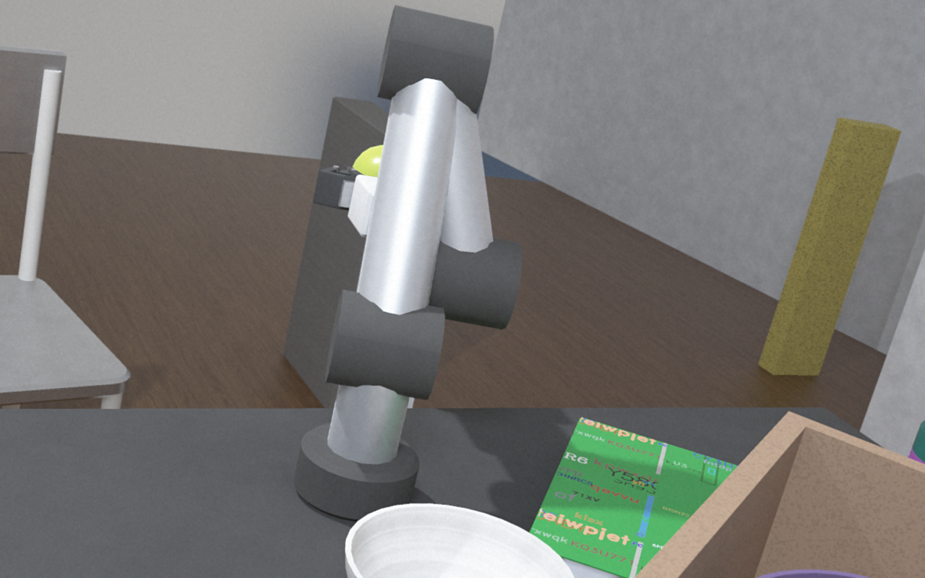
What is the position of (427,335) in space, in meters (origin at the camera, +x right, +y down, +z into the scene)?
(-0.021, 0.029, 0.779)

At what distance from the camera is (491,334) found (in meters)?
3.758

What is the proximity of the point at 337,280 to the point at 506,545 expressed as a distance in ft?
7.452

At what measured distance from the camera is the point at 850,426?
3.826 ft

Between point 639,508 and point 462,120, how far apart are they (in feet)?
0.922

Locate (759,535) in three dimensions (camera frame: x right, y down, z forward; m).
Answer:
(0.151, 0.125, 0.645)

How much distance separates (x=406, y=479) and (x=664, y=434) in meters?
0.317

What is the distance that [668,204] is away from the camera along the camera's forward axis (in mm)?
5241

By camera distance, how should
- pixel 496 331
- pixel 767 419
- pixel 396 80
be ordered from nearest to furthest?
pixel 396 80, pixel 767 419, pixel 496 331

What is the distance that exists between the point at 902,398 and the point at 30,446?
9.404 feet

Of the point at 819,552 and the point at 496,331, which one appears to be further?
the point at 496,331

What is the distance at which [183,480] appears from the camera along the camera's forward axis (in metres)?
0.804

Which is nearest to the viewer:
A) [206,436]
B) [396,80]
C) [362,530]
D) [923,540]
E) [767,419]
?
[923,540]

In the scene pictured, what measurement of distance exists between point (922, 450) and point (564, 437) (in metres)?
0.273

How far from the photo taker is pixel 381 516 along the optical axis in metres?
0.722

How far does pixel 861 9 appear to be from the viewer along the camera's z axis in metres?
4.516

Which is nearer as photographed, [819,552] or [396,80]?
[819,552]

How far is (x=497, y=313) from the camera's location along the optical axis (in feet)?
2.728

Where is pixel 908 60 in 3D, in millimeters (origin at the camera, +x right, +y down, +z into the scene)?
(1537, -788, 4376)

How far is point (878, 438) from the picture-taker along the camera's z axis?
3.353 meters

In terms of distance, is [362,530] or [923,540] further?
[362,530]

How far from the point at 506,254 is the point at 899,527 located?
305 mm

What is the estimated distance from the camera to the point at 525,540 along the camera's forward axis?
2.416ft
